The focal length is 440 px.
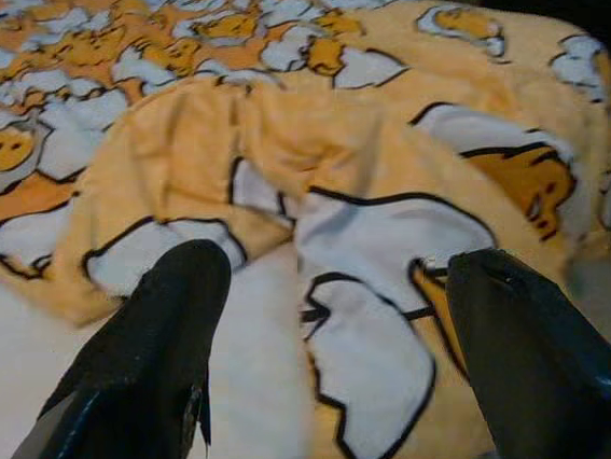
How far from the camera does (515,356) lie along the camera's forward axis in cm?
7.4

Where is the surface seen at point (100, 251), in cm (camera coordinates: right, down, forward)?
(-14.4, 1.6, 30.6)

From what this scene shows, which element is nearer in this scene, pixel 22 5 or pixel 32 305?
pixel 32 305

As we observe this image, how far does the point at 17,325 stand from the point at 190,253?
276 mm

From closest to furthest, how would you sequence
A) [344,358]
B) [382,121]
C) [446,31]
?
[344,358] < [382,121] < [446,31]

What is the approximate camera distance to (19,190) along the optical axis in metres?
0.398

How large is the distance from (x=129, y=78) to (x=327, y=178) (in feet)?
1.281

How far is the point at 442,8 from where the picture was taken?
78.1cm

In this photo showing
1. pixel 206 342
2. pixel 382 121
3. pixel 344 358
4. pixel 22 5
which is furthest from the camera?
pixel 22 5

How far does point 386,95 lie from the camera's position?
51.0 centimetres

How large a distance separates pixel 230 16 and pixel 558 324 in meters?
0.824

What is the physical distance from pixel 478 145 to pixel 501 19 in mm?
493

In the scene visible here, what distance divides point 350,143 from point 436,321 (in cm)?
14.0

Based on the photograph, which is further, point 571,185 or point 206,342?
point 571,185

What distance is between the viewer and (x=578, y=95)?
602 millimetres

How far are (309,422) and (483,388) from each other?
19.1 cm

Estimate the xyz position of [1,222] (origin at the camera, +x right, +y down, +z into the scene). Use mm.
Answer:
(-259, -6, 371)

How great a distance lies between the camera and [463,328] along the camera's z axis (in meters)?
0.097

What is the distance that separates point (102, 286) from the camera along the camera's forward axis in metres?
0.296

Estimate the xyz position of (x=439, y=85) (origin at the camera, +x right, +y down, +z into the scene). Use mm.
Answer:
(152, -163, 503)

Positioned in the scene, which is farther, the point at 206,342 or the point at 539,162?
the point at 539,162

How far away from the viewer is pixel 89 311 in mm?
296

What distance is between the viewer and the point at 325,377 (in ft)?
0.874
